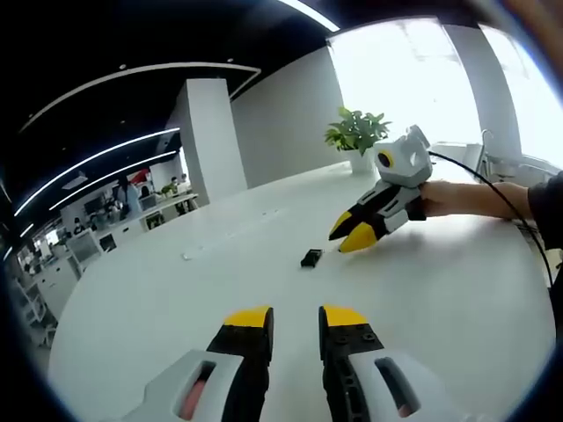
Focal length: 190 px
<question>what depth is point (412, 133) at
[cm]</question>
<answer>~18.1 cm.</answer>
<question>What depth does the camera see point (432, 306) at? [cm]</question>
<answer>~12.3 cm.</answer>
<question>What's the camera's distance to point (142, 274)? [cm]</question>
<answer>~28.4 cm.</answer>
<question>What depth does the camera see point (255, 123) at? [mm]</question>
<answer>~3082 mm.</answer>
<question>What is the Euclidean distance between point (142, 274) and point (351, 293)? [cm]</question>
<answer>~38.5 cm.</answer>
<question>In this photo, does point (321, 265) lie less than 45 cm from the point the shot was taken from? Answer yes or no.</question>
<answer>Yes.</answer>
